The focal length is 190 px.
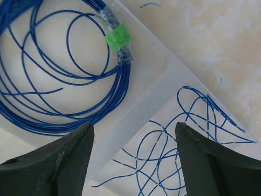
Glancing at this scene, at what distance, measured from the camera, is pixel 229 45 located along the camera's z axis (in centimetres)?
18.3

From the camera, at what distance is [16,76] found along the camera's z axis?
0.18m

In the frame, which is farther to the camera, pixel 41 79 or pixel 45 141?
pixel 45 141

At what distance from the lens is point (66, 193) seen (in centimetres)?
9.2

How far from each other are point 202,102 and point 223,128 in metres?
0.04

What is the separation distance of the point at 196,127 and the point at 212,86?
0.05 m

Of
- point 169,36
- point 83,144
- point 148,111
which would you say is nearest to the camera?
point 83,144

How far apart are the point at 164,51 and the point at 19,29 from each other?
13.1 centimetres

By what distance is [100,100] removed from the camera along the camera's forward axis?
191mm

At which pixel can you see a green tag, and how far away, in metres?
[118, 36], 0.159 metres

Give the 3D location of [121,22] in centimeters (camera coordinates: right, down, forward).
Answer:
(-0.8, -6.5, 15.9)

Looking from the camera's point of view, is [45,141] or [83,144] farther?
[45,141]

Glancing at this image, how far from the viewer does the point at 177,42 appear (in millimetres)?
179

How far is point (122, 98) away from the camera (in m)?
0.19

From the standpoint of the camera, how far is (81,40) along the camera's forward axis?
17.1cm

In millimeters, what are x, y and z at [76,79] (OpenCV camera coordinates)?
(-51, -18, 183)

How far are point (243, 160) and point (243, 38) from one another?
15.7cm

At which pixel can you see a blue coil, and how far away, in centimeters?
(125,80), 18.1 centimeters

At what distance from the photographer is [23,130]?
202 mm
